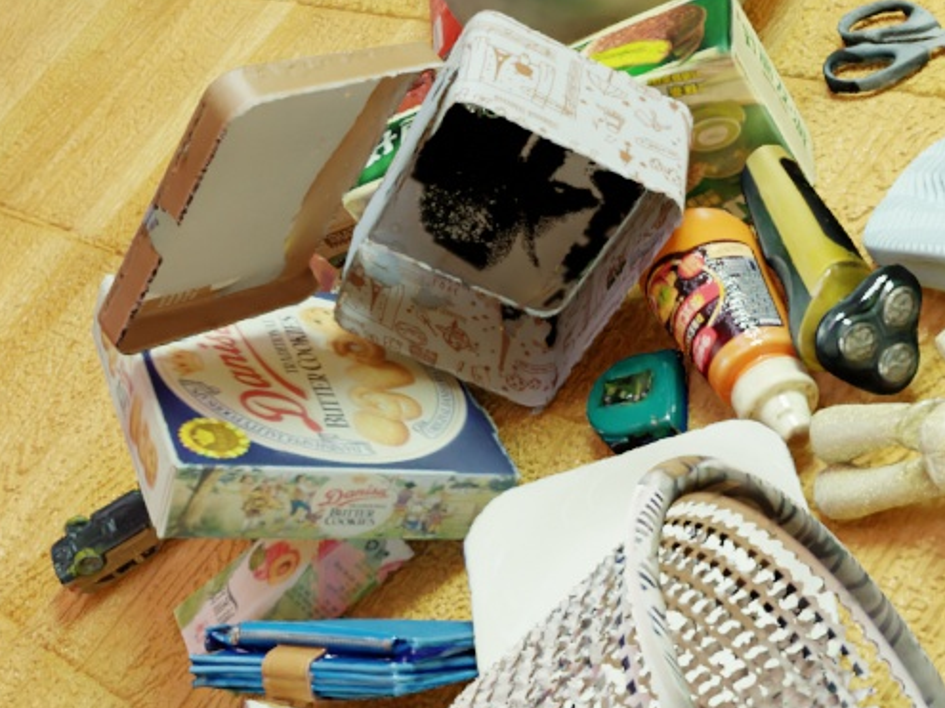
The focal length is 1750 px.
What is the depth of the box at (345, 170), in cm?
108.8
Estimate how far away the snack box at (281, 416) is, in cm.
91.4
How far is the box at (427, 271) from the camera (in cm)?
86.1
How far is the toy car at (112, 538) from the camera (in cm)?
103.0
